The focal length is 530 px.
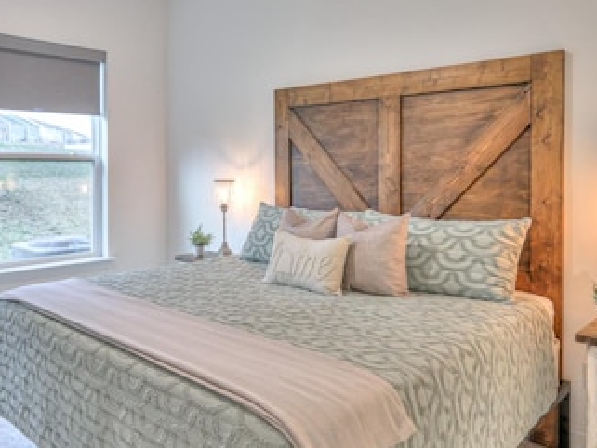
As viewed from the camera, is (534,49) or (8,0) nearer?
(534,49)

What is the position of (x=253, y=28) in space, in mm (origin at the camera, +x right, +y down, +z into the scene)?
(-334, -1431, 3780)

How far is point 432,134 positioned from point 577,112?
0.67 meters

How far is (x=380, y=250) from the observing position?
2619 mm

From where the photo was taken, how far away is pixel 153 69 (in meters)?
4.34

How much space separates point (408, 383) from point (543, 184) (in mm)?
1526

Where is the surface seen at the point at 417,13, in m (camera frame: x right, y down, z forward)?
(0.66, -1.19, 3.05)

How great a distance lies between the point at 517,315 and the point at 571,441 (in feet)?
2.77

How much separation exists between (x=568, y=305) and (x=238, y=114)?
2386mm

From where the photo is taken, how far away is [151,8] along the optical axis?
14.0ft

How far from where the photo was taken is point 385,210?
3.21 meters

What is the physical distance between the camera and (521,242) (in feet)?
8.50

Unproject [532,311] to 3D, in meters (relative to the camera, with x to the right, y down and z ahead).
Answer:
(0.96, 0.35, 2.46)

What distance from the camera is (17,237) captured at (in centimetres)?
368

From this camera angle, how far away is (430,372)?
1.72 m

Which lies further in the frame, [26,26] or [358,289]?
[26,26]

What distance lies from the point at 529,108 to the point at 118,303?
212 centimetres

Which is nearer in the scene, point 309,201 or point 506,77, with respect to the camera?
point 506,77

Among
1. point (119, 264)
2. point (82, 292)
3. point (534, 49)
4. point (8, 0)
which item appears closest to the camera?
point (82, 292)

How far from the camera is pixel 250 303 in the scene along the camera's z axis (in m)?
2.33

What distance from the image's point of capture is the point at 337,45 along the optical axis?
338 cm

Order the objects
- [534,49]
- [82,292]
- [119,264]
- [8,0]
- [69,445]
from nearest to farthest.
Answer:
[69,445] → [82,292] → [534,49] → [8,0] → [119,264]

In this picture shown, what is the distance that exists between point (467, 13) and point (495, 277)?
4.57ft
